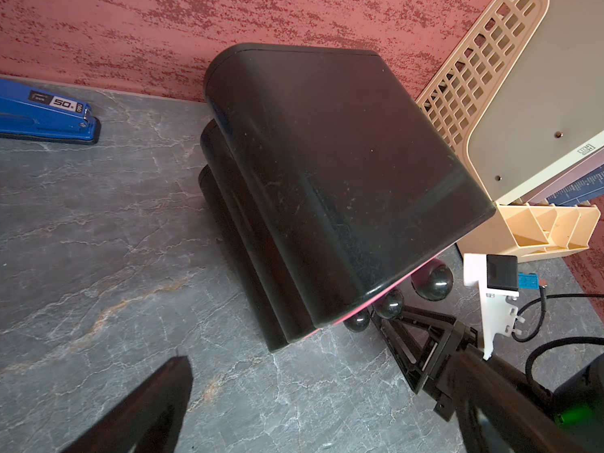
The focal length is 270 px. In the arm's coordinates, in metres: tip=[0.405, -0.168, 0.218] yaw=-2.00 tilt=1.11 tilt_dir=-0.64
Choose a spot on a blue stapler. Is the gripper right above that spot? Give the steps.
Blue stapler: pixel (19, 112)
Going straight down, the gripper lands at: (235, 395)
Gap right in the picture ≈ -0.250 m
Gap up in the picture ≈ 0.218 m
Picture right, in the arm's axes = (cos(yaw), sin(yaw)) = (cos(-2.00), sin(-2.00)) = (-0.416, -0.909)
Picture up, in the arm's axes = (-sin(yaw), cos(yaw)) = (0.909, -0.416)
Move = gap right * picture right + gap up * picture up = -0.250 * (-0.416, -0.909) + 0.218 * (0.909, -0.416) = (0.302, 0.137) m
Target = tip + move = (0.405, -0.168) + (0.302, 0.137) = (0.707, -0.031) m
Distance to move = sqrt(0.302^2 + 0.137^2) = 0.332 m
Lined up (within 0.02 m)? 0.332 >= 0.02, so no
